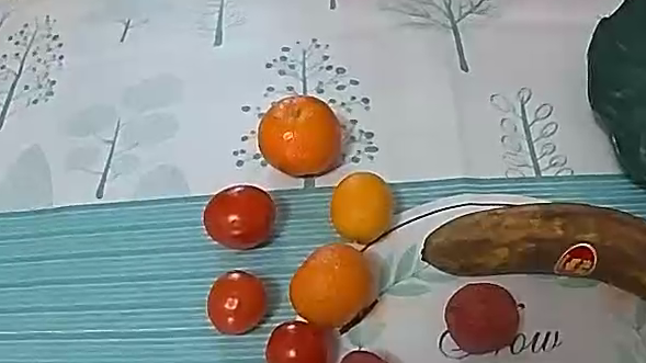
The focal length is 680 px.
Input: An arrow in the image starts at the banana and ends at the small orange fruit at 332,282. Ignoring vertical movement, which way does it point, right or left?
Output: left
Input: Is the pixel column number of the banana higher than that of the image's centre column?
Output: yes
